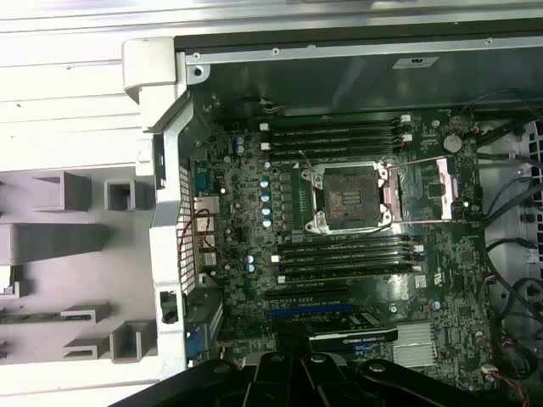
Determine whether the socket at 349,196 is located at a distance greater than 24 inches from the camera. -> Nope
Tell me if pixel 439,262 is farther away than pixel 540,74. -> Yep
Work out how far pixel 531,262 is from the socket at 349,196. -> In the real scene, pixel 531,262 and the socket at 349,196 are separated by 8.6 inches, point to point.
Along the viewing direction, how far away is pixel 292,196? -> From the lens, pixel 292,196 is about 14.1 inches away.
Not the pixel distance, the real one: how far is pixel 16,187 from pixel 439,262? -> distance from pixel 16,187 to pixel 439,262 is roughly 18.5 inches
